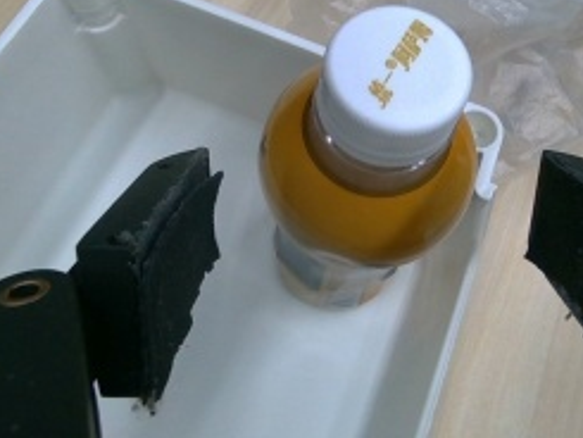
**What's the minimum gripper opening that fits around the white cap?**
About 2.9 centimetres.

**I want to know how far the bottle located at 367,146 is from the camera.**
About 10.4 centimetres.

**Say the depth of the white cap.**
About 10.0 centimetres.

